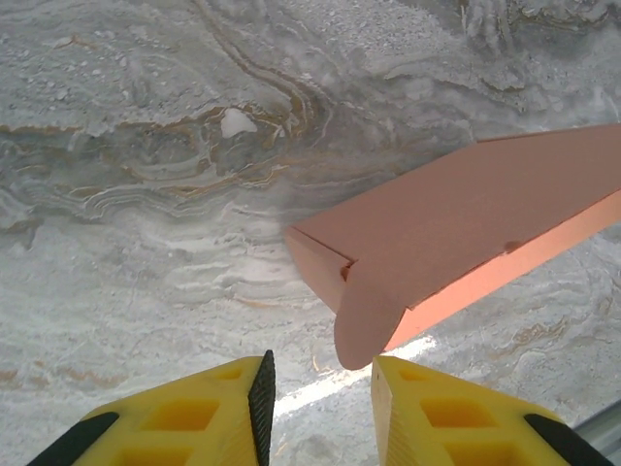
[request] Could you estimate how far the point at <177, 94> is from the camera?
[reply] Around 228 mm
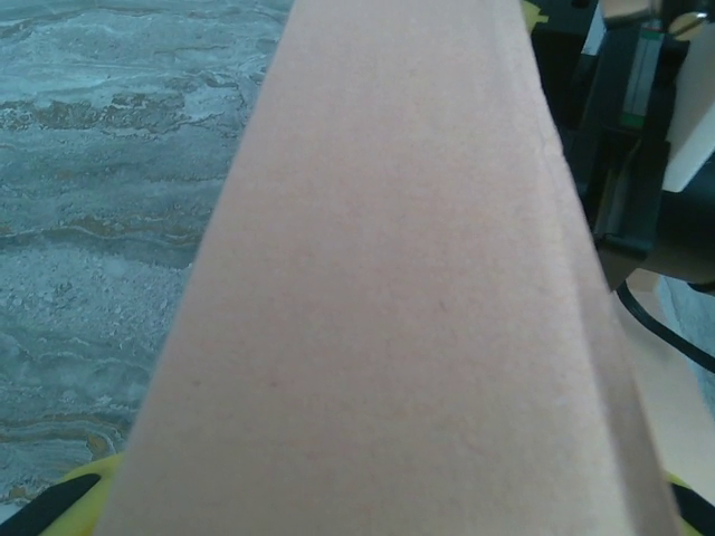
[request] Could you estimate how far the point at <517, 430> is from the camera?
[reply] Around 47 mm
